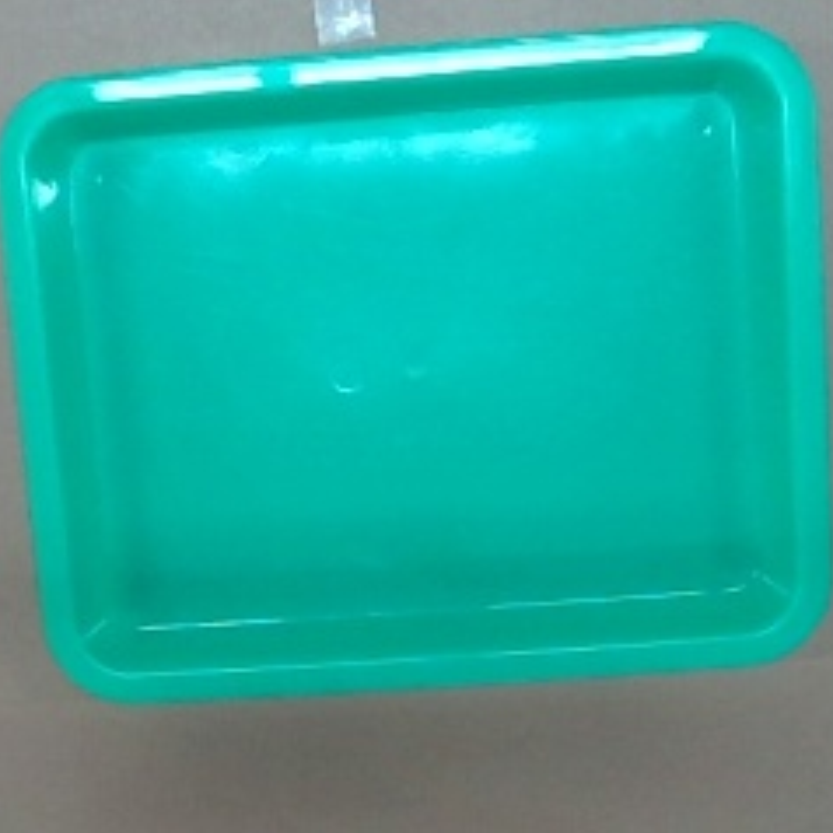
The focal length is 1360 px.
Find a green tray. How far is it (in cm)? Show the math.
Pixel: (64, 390)
Endpoints: (19, 398), (822, 338)
Apparent size = √((822 - 19)² + (398 - 338)²) = 805 px
Real size ≈ 32.8 cm
Depth = focal length × real size / apparent size = 1360 × 32.8 / 805 = 55.4 cm
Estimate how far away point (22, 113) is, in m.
0.546
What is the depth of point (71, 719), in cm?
62.0
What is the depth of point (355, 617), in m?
0.600
